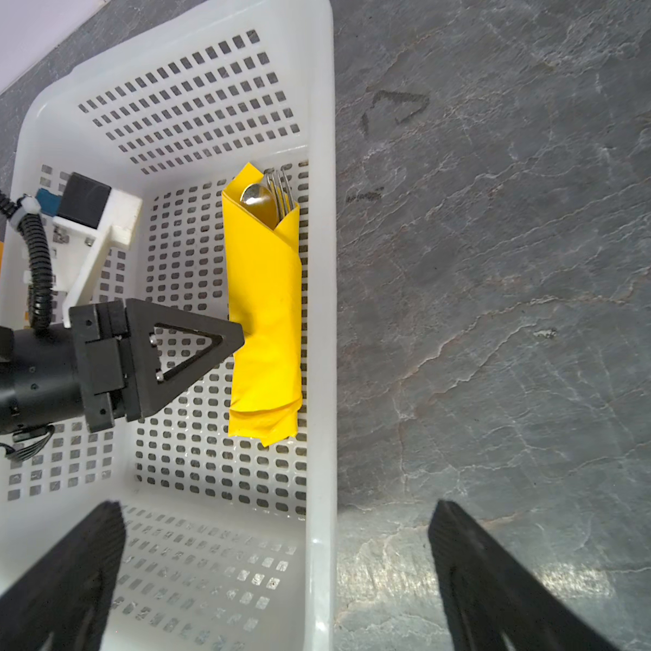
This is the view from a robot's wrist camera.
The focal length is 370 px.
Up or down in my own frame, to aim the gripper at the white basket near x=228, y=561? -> down
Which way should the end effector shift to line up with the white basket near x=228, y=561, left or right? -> left
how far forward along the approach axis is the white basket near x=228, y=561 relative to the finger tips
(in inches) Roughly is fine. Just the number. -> 3
